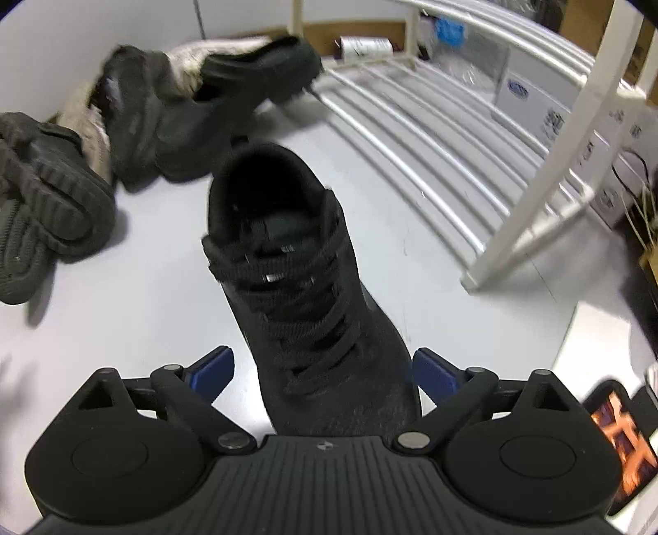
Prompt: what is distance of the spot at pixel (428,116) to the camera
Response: about 42.1 cm

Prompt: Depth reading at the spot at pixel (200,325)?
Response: about 25.9 cm

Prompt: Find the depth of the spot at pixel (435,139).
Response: about 38.9 cm

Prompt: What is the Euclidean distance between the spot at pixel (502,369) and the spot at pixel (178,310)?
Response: about 30.3 cm

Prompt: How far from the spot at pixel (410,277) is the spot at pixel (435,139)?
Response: about 24.0 cm

